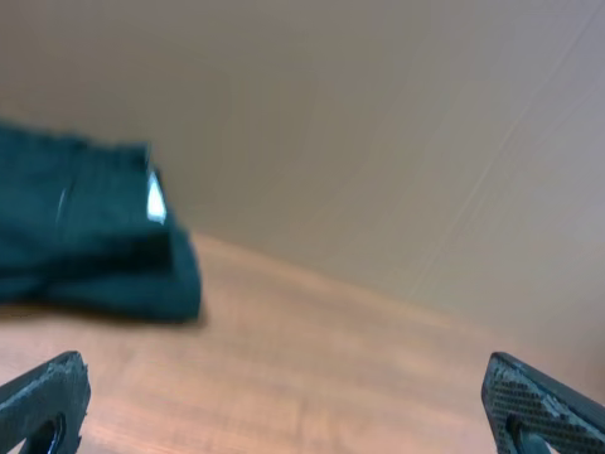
the dark garment at pixel [32, 228] lateral displacement:
Left by 9.2 in.
distance from camera to the dark garment at pixel [32, 228]:
14.6 in.
